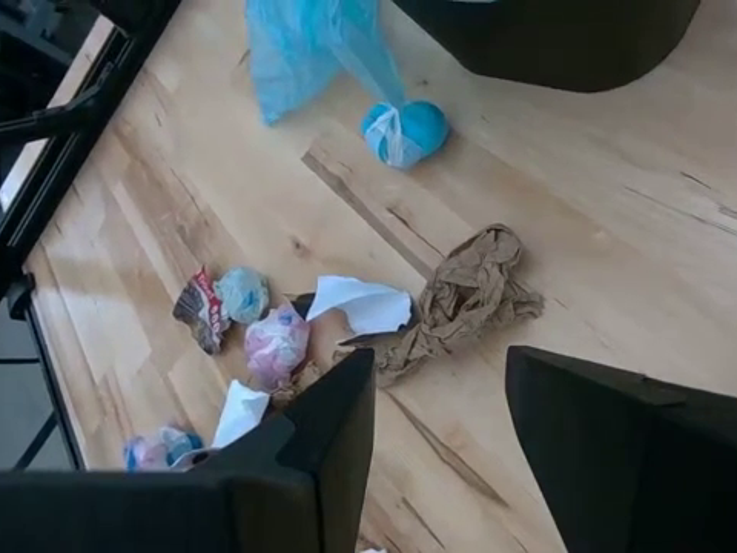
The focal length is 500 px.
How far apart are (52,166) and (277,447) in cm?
72.3

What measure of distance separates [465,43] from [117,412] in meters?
0.44

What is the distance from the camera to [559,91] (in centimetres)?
29.5

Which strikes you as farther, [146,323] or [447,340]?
[146,323]

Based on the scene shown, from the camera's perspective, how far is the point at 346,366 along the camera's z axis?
0.313 ft

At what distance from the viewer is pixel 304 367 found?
0.35 metres

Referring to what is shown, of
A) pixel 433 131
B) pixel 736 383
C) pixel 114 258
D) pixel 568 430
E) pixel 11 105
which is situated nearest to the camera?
pixel 568 430

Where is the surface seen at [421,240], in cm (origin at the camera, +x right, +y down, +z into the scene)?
(3.5, -2.4, 32.8)

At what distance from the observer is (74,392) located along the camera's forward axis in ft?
1.75

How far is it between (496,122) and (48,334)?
22.05 inches

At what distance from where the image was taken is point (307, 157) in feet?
1.34

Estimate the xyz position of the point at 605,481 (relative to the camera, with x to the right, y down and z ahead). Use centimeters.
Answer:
(3.4, 3.0, 6.9)

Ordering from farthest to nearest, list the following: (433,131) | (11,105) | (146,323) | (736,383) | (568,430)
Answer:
(11,105), (146,323), (433,131), (736,383), (568,430)

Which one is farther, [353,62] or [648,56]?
[353,62]

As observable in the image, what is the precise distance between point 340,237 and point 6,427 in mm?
2621

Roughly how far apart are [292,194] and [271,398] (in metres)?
0.17

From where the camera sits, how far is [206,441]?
402 mm

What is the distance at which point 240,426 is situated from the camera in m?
0.32

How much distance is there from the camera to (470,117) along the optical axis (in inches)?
12.88

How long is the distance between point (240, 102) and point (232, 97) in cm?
1.6

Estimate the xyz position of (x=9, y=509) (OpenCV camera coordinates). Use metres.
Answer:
(-0.026, 0.017, 0.037)

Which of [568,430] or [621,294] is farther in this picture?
[621,294]

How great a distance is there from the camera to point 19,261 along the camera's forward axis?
0.68 metres
